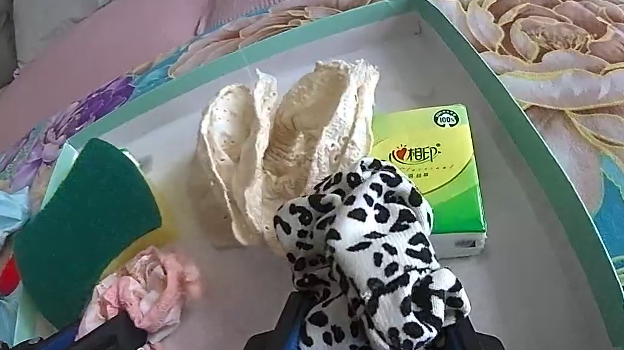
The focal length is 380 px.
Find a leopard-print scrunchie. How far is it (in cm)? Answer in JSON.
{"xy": [368, 255], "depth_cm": 9.5}
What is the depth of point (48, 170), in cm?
27.6
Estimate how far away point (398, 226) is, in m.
0.103
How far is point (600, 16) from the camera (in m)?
0.208
